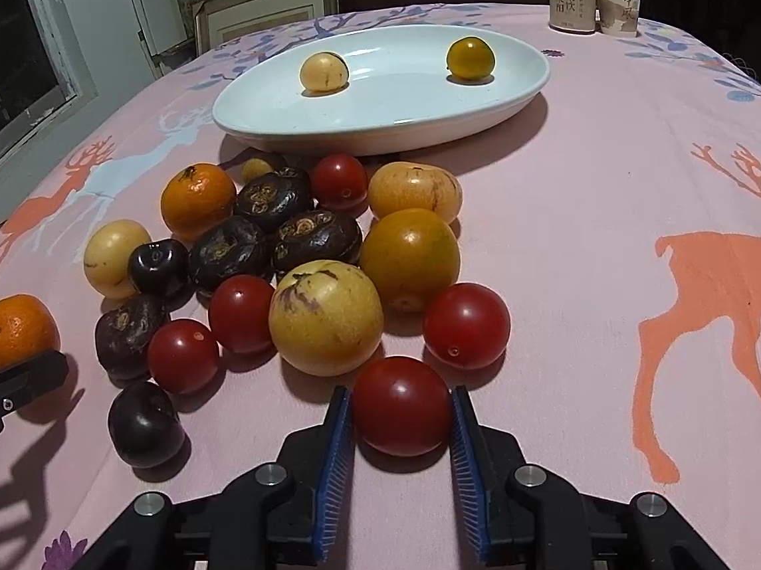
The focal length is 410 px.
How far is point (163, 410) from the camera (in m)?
0.123
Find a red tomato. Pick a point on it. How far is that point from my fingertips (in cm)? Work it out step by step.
Where the fingertips would meet: pixel (405, 408), depth ≈ 12.9 cm
Red tomato: pixel (401, 406), depth ≈ 10.9 cm
Ahead = object depth − fingertip depth = 10.9 − 12.9 = -2.0 cm
Right of the fingertips ≈ -0.1 cm
Down from the fingertips ≈ -0.6 cm
Total distance = √(ahead² + right² + down²) = √((-2.0)² + (-0.1)² + (-0.6)²) = 2.1 cm
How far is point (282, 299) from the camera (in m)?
0.125
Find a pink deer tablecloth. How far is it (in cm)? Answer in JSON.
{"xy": [699, 142], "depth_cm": 22.2}
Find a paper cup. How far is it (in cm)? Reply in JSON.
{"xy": [619, 6], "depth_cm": 38.5}
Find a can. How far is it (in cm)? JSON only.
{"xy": [573, 2], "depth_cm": 39.7}
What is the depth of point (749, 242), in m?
0.158
